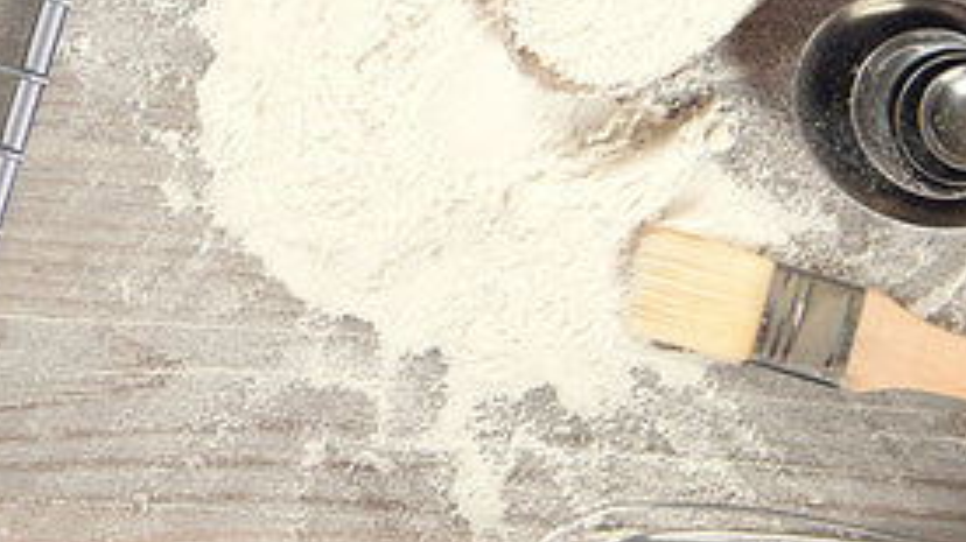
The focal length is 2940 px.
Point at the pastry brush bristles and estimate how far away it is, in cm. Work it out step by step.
Location: (698, 295)
Edge pixels: (635, 264), (757, 319)
Apparent span = √((757 − 635)² + (319 − 264)²) = 134 px
Physical span ≈ 2.7 cm
Depth = focal length × physical span / apparent span = 2940 × 2.7 / 134 = 59.2 cm
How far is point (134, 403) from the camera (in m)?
0.60
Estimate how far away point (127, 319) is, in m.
0.60
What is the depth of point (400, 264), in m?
0.60
